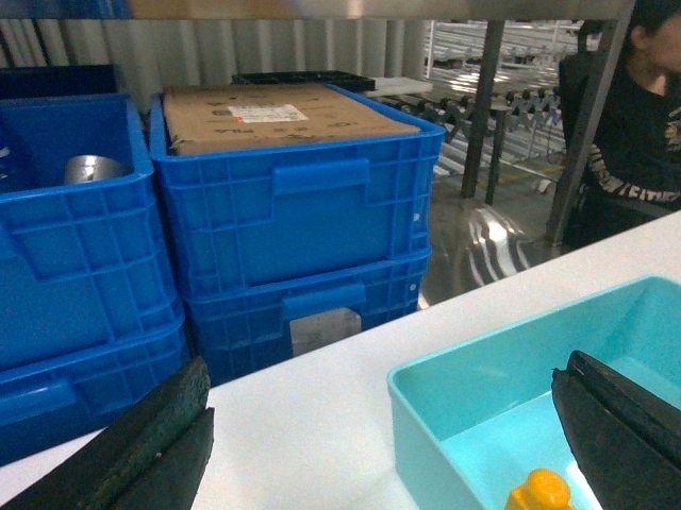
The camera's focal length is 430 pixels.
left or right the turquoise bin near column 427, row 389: right
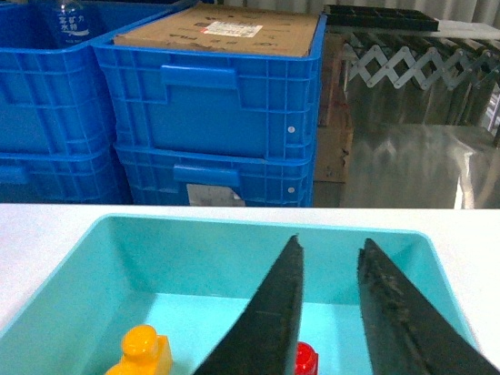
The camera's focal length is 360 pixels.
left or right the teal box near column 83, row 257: left
